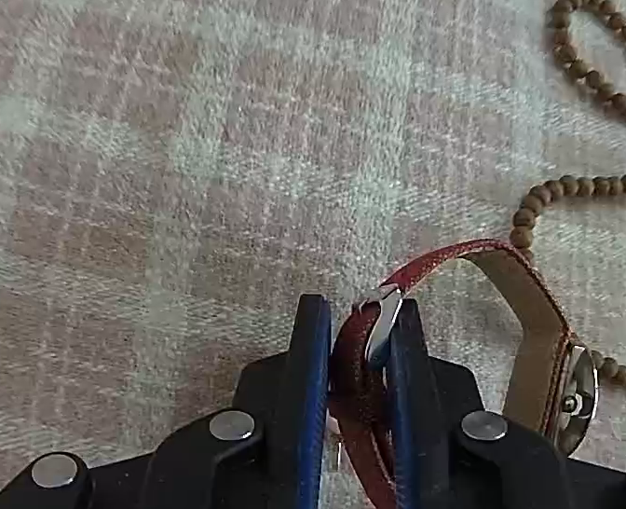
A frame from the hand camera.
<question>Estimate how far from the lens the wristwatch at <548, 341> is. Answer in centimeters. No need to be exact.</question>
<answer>14cm.</answer>
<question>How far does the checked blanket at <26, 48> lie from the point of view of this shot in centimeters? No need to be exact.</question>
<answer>14cm.</answer>
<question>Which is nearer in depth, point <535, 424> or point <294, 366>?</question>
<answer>Point <294, 366>.</answer>
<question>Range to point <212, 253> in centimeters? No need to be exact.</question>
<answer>14cm.</answer>
